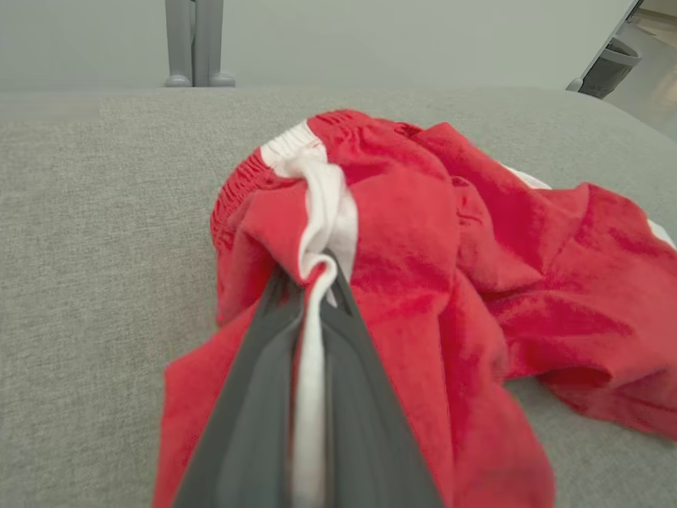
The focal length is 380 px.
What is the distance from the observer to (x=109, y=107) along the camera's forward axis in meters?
0.230

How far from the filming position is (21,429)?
0.356 feet

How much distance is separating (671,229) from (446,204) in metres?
0.293

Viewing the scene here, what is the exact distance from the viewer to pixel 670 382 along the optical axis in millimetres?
149

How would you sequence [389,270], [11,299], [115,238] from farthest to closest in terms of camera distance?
[115,238], [11,299], [389,270]

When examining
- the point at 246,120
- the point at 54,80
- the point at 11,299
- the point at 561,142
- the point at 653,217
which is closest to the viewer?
the point at 11,299

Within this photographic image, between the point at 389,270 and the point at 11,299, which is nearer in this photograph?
the point at 389,270

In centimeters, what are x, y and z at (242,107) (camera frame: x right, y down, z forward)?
(-7.1, -11.0, 26.9)

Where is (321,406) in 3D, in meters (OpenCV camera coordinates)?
(-0.003, 0.028, 0.069)

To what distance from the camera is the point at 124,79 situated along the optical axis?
0.489m

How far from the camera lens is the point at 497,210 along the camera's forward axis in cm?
20.3

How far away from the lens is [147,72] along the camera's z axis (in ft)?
1.635

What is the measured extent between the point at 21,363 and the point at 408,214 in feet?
0.460

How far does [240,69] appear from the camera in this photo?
566 mm

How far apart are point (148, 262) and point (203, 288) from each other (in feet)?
0.091

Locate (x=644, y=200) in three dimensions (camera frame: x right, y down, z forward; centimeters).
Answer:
(25.2, -4.5, 32.8)

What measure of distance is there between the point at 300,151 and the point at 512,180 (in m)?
0.131

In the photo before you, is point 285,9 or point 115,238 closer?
point 115,238

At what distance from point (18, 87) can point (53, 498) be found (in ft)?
1.816

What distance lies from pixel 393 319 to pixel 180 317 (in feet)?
0.300

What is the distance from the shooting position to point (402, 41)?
2.177 feet

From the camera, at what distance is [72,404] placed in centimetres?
11.7
